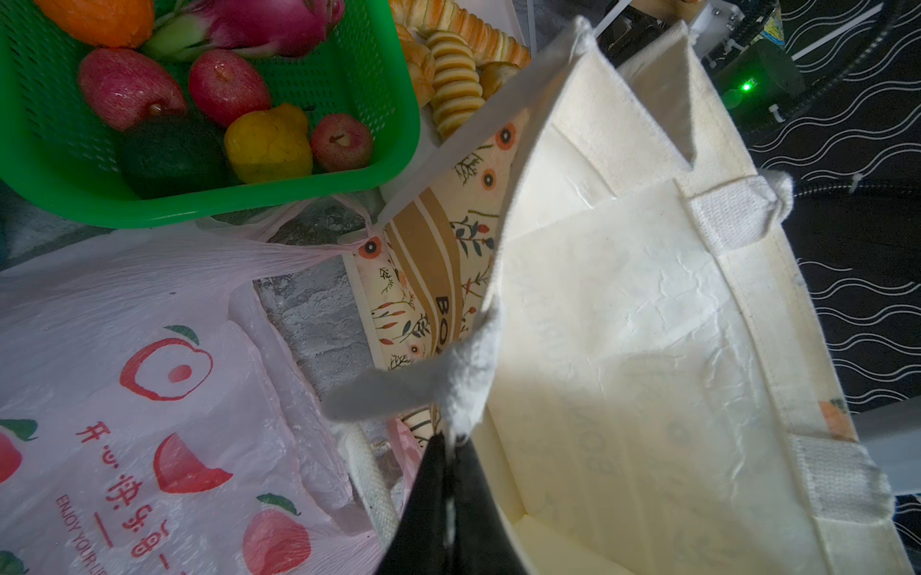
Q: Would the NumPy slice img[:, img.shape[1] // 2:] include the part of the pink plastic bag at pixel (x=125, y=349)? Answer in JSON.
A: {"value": "no"}
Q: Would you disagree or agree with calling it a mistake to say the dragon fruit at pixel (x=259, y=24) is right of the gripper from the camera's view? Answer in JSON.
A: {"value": "agree"}
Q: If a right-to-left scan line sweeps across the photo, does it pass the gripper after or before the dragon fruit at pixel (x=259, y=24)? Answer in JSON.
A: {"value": "before"}
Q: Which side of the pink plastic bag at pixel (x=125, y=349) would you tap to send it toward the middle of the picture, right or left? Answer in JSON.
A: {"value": "left"}
